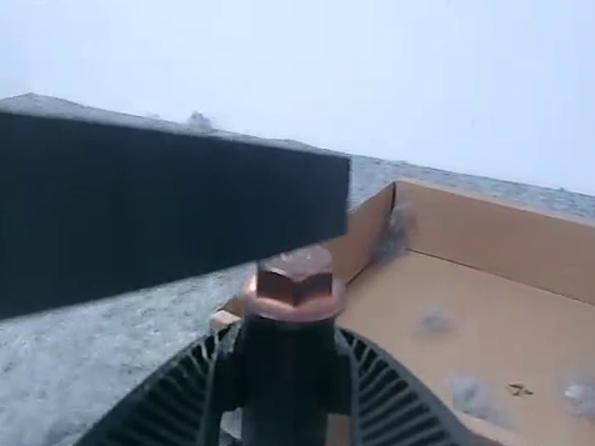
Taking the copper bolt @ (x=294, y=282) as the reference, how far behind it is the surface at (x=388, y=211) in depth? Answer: The surface at (x=388, y=211) sits 19.1 centimeters further back.
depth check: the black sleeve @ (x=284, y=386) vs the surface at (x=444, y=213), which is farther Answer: The surface at (x=444, y=213) lies farther out.
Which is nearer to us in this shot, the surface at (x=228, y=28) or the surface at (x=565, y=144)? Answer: Looks like the surface at (x=565, y=144).
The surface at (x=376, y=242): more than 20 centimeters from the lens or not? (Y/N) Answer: Y.
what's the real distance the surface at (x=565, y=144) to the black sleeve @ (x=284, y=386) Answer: Close to 34.0 centimeters.
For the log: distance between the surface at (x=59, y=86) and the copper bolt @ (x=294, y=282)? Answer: ~59.7 centimeters
